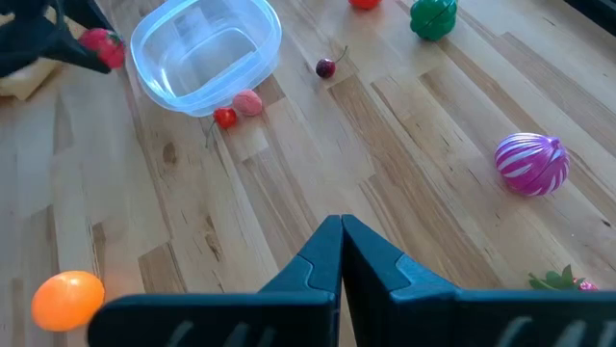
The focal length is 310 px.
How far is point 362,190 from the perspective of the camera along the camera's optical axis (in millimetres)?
312

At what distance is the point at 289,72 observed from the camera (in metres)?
0.388

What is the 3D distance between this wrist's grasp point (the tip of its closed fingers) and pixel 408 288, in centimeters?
5.1

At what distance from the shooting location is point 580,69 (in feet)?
1.050

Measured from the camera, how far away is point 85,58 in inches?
12.46

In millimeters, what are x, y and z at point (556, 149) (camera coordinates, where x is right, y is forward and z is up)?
(197, 249, 20)

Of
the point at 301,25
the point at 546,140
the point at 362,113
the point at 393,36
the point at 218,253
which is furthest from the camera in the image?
the point at 301,25

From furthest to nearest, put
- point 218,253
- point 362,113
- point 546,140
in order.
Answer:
1. point 362,113
2. point 218,253
3. point 546,140

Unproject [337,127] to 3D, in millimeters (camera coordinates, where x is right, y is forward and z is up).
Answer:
(29, 346, 52)

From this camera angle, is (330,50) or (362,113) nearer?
(362,113)

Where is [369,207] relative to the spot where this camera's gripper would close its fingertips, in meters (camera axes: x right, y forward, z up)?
(0.046, 0.195, -0.013)

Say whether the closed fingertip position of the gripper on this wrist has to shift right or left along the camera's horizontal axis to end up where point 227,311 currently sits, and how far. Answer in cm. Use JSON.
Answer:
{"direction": "left", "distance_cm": 2.0}

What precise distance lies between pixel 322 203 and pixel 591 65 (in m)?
0.312

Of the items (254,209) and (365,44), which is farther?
(365,44)

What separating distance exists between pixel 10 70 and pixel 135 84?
150 mm

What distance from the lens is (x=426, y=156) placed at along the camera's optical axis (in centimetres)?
31.4

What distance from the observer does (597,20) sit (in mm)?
339

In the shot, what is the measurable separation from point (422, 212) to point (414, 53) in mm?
192

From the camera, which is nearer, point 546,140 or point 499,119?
point 546,140

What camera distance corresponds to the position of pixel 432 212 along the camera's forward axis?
0.291 meters

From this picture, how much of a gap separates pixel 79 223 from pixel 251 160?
0.705 ft

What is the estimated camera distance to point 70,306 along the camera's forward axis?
0.915 feet

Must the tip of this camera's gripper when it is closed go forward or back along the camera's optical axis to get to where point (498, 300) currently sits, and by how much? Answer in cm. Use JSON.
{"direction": "back", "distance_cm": 7.4}

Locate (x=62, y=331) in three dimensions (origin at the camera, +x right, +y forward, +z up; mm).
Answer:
(-230, 286, -144)

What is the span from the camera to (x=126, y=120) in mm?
409

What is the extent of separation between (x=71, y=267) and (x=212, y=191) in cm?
17.4

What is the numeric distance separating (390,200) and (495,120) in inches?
5.38
